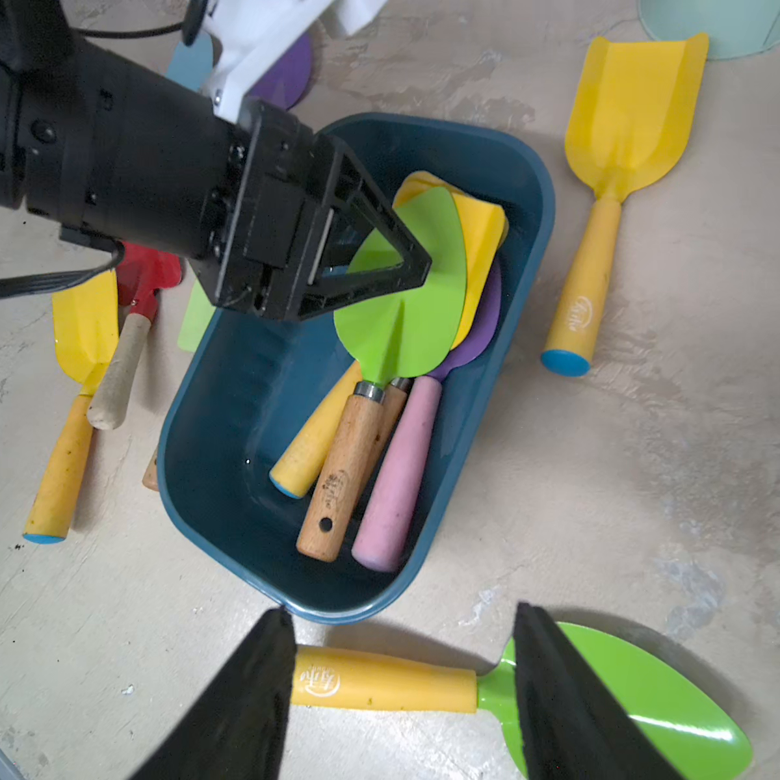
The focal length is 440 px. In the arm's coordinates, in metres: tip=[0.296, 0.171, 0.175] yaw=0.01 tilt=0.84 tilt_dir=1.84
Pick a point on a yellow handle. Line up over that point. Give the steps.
Yellow handle: at (340, 678)
Spot straight below the gripper: (482, 585)
Gap right in the image ≈ -0.070 m
Gap up in the image ≈ -0.040 m
Image right, in the arm's axes = (cos(yaw), sin(yaw)) = (cos(0.01), sin(0.01)) = (1.000, 0.010)
Image up, in the arm's axes = (-sin(yaw), cos(yaw)) = (-0.010, 1.000)
Move = gap right × image right + gap up × image up = -0.070 × (1.000, 0.010) + (-0.040) × (-0.010, 1.000) = (-0.070, -0.041) m
Target = tip + move = (0.296, 0.171) + (-0.070, -0.041) = (0.226, 0.130) m
Length of the move = √((-0.070)² + (-0.041)²) = 0.081 m
Lined up to begin with (within 0.02 m)? 0.081 ≥ 0.02, so no
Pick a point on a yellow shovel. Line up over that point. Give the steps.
Yellow shovel: at (626, 139)
Spot straight below the gripper: (482, 585)
Gap right in the image ≈ 0.105 m
Gap up in the image ≈ 0.245 m
Image right, in the arm's axes = (cos(yaw), sin(yaw)) = (cos(0.01), sin(0.01)) = (1.000, 0.010)
Image up, in the arm's axes = (-sin(yaw), cos(yaw)) = (-0.010, 1.000)
Move = gap right × image right + gap up × image up = 0.105 × (1.000, 0.010) + 0.245 × (-0.010, 1.000) = (0.103, 0.246) m
Target = tip + move = (0.296, 0.171) + (0.103, 0.246) = (0.399, 0.417) m
Length of the move = √(0.103² + 0.246²) = 0.267 m
Lined up to begin with (within 0.02 m)? 0.267 ≥ 0.02, so no
